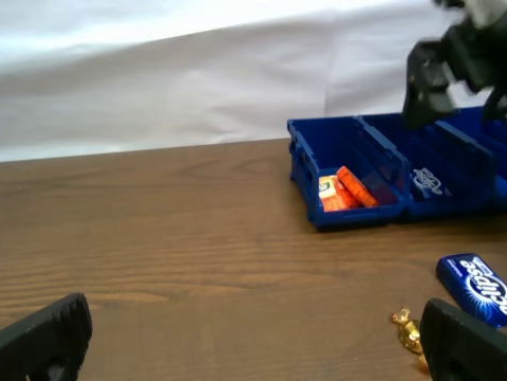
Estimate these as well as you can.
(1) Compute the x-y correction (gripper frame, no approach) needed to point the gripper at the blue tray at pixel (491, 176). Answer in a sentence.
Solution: To line the gripper up with the blue tray at pixel (491, 176) in its own frame, it should move 250 mm to the right and 78 mm down.
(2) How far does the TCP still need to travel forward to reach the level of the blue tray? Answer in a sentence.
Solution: In the pointing direction, the distance still to close between the jaws and the blue tray is 288 mm.
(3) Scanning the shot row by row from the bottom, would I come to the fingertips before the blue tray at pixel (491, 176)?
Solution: Yes.
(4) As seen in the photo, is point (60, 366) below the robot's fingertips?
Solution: Yes.
